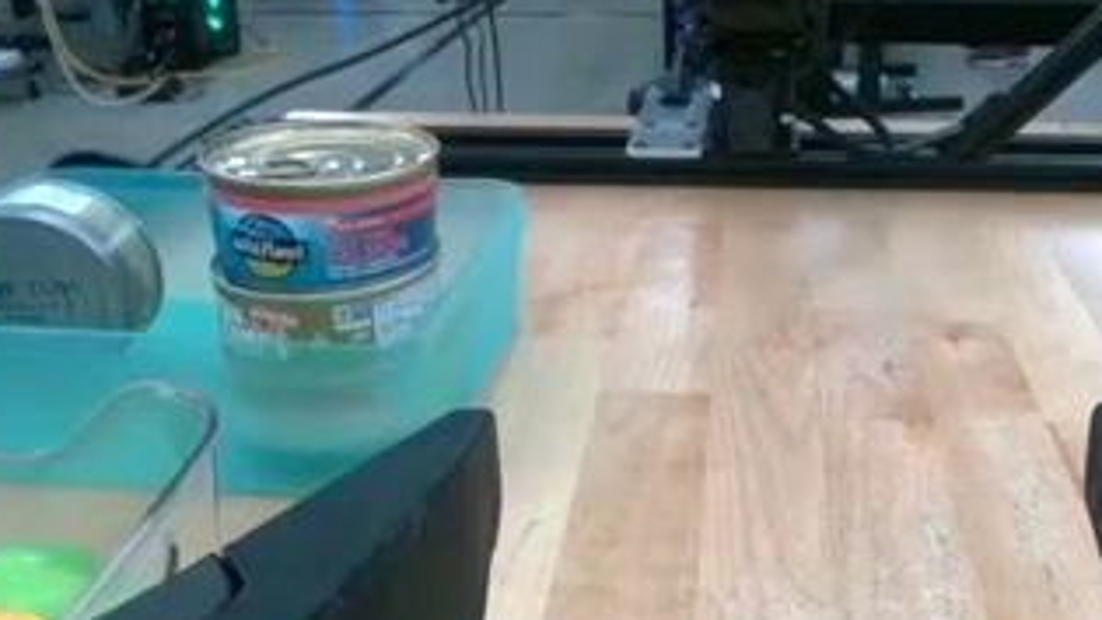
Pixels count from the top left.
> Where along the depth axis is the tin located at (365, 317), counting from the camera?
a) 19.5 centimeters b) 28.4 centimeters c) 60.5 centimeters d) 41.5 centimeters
d) 41.5 centimeters
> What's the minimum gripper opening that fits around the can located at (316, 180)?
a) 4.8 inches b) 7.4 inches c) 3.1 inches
c) 3.1 inches
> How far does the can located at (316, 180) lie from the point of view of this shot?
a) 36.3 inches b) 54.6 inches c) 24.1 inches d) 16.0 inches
d) 16.0 inches
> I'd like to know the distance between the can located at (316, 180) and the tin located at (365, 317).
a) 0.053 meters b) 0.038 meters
a) 0.053 meters
